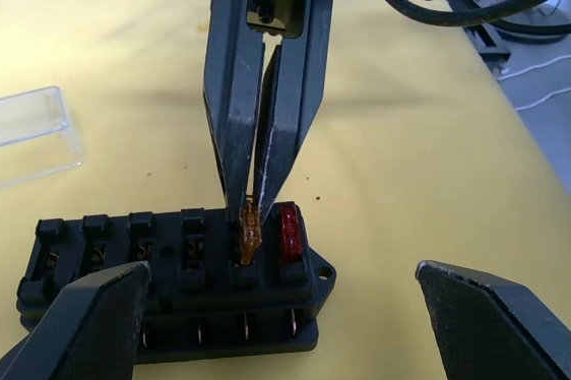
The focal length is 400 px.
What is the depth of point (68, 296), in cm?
7.2
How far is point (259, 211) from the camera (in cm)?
11.3
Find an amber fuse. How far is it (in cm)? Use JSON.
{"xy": [248, 237], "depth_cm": 11.1}
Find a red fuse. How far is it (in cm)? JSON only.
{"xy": [289, 234], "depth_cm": 12.0}
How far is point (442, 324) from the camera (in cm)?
8.9
